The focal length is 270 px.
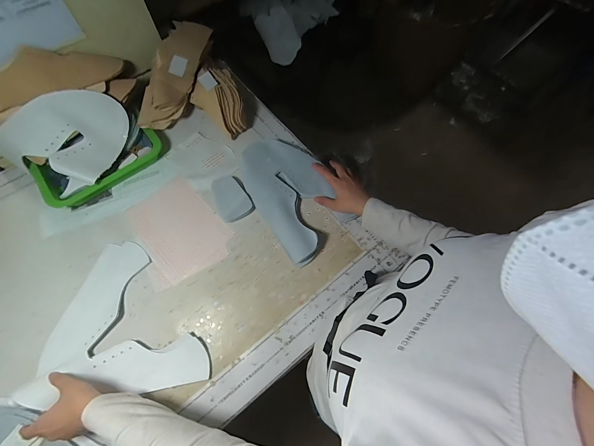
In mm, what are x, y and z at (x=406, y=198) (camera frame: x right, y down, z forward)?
(789, -174, 1948)

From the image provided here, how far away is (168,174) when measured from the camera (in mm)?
618

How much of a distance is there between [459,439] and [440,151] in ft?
6.181

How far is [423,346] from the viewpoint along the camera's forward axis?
7.94 inches

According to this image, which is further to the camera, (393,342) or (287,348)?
(287,348)

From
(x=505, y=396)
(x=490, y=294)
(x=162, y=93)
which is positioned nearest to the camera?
(x=505, y=396)

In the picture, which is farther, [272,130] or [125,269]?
[272,130]

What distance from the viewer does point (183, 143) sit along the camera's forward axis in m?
0.655

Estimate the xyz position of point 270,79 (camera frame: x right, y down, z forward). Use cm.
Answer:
(-14.9, -80.5, 152.8)

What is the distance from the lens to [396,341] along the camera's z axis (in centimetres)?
21.9

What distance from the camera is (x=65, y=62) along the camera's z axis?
54.8 centimetres

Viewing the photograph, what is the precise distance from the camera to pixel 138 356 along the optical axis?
18.62 inches

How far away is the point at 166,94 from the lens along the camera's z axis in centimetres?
59.4

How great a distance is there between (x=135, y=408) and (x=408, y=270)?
41.1 centimetres

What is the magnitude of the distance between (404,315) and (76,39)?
0.750 m

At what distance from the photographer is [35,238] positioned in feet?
1.861

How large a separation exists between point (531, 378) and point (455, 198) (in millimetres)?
2093

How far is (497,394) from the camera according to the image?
0.150 meters

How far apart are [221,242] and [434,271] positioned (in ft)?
1.393

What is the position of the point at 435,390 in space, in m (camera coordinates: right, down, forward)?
(0.087, 0.106, 0.172)

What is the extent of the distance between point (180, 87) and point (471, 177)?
1.898m

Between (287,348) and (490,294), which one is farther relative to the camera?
(287,348)

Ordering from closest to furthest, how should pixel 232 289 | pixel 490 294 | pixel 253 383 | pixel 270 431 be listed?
pixel 490 294
pixel 253 383
pixel 232 289
pixel 270 431
